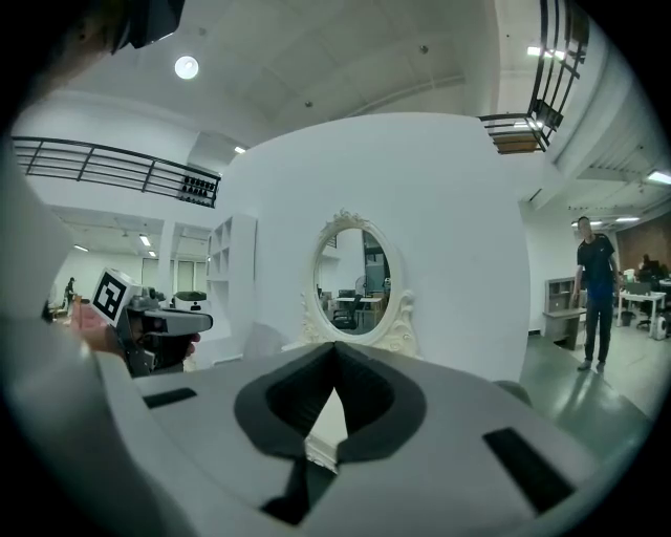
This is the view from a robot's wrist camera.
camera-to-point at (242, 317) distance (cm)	131.2
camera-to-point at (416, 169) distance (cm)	64.2
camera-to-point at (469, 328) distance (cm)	49.8
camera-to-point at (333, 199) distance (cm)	90.9
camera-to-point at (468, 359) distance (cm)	48.1
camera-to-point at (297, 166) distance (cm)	116.9
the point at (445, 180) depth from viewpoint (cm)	57.1
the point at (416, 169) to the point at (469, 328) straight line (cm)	74.8
